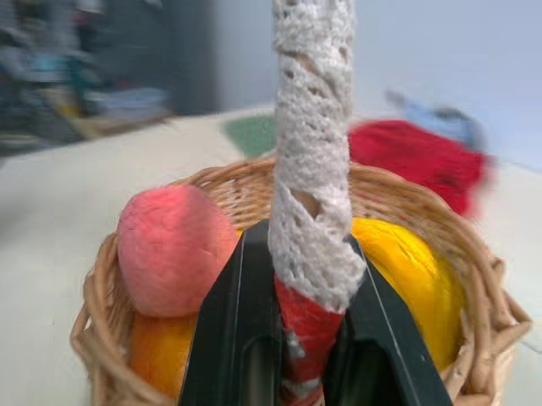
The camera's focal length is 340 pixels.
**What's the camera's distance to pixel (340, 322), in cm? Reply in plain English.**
5.9 cm or so.

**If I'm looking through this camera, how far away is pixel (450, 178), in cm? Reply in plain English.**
Approximately 43.5 cm.

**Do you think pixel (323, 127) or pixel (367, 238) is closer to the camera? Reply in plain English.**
Pixel (323, 127), by the look of it.

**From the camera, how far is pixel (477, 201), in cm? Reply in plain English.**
40.5 cm.

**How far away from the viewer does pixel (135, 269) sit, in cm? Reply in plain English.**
I'd say 15.6 cm.

